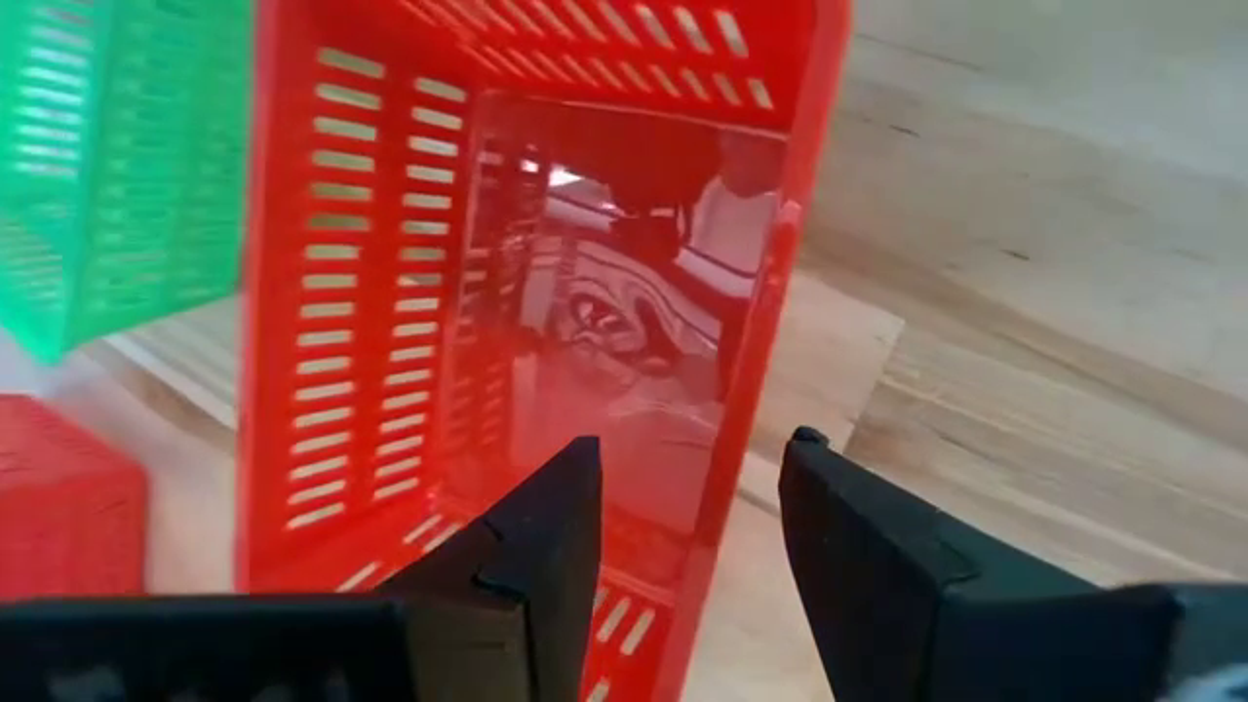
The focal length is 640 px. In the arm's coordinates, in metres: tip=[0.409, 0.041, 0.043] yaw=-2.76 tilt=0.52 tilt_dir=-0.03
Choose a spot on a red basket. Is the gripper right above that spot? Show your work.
Red basket: pixel (535, 164)
Where the gripper would land: (775, 401)
Error right in the image ~ -0.061 m
Error up in the image ~ 0.057 m
Image right, in the arm's axes = (cos(yaw), sin(yaw)) = (cos(-2.76), sin(-2.76)) = (-0.928, -0.372)
Image up, in the arm's axes = (-sin(yaw), cos(yaw)) = (0.372, -0.928)
Move = error right * image right + error up * image up = -0.061 * (-0.928, -0.372) + 0.057 * (0.372, -0.928) = (0.078, -0.030) m
Goal = tip + move = (0.409, 0.041) + (0.078, -0.030) = (0.487, 0.011) m
Distance to move = sqrt(0.078**2 + (-0.030)**2) = 0.084 m
Lined up (within 0.02 m)? 0.084 >= 0.02, so no
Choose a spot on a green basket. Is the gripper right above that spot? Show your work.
Green basket: pixel (127, 227)
Where the gripper would land: (775, 401)
Error right in the image ~ -0.172 m
Error up in the image ~ 0.042 m
Image right, in the arm's axes = (cos(yaw), sin(yaw)) = (cos(-2.76), sin(-2.76)) = (-0.928, -0.372)
Image up, in the arm's axes = (-sin(yaw), cos(yaw)) = (0.372, -0.928)
Move = error right * image right + error up * image up = -0.172 * (-0.928, -0.372) + 0.042 * (0.372, -0.928) = (0.175, 0.025) m
Goal = tip + move = (0.409, 0.041) + (0.175, 0.025) = (0.584, 0.066) m
Distance to move = sqrt(0.175**2 + 0.025**2) = 0.177 m
Lined up (within 0.02 m)? 0.177 >= 0.02, so no
